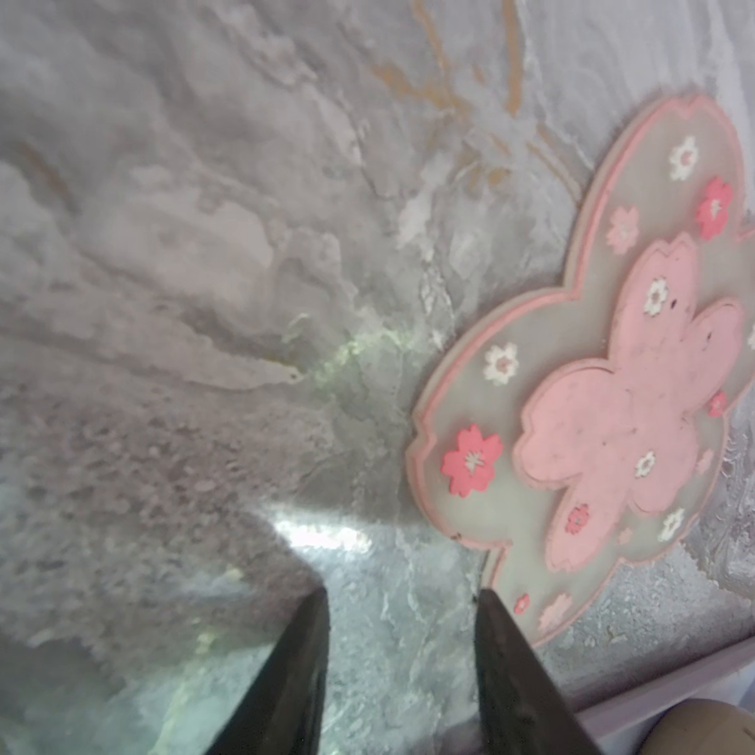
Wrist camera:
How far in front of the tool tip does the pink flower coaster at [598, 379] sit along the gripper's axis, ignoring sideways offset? around 42 millimeters
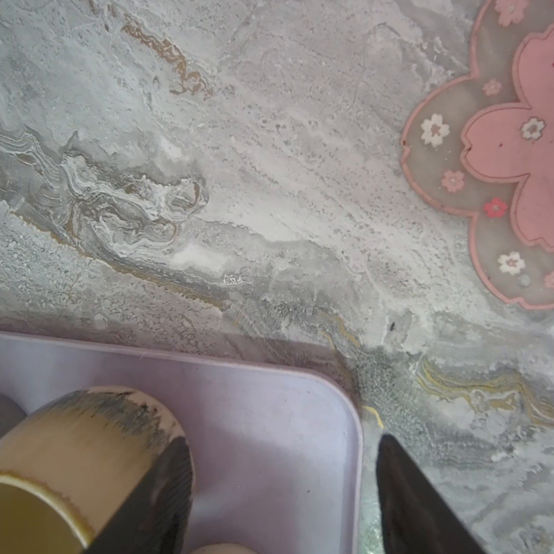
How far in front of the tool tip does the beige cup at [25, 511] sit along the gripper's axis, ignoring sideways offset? around 43 millimeters
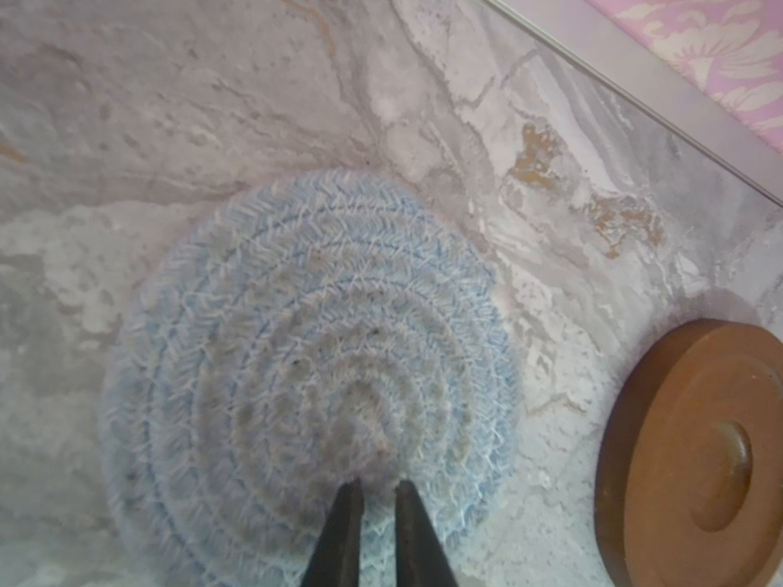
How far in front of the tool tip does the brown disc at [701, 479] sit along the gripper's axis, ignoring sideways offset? around 37 millimeters
